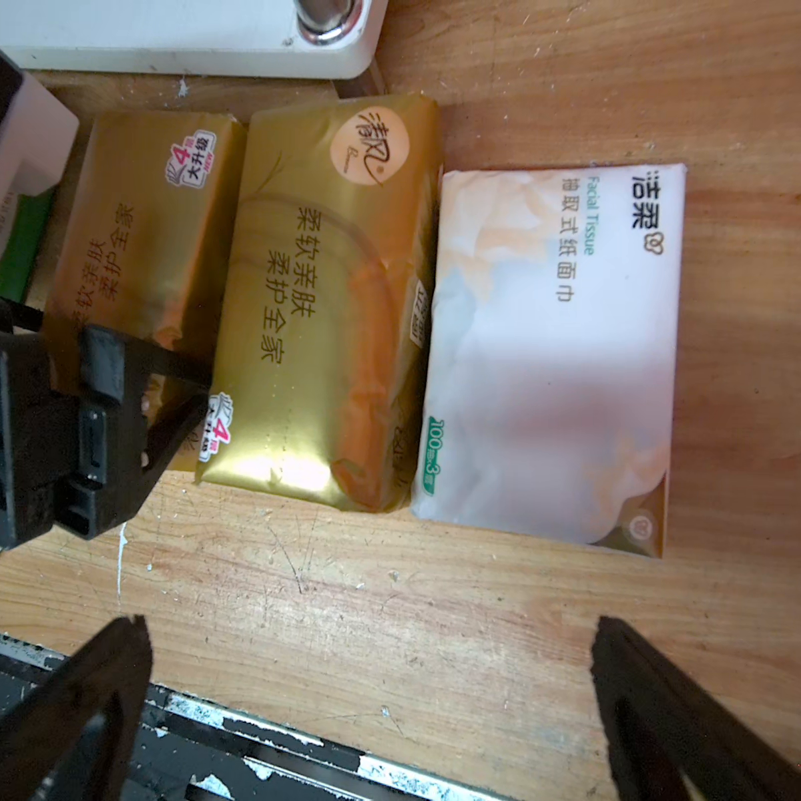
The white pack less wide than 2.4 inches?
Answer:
No
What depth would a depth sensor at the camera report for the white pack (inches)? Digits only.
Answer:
6.4
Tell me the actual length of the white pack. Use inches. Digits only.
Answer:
5.1
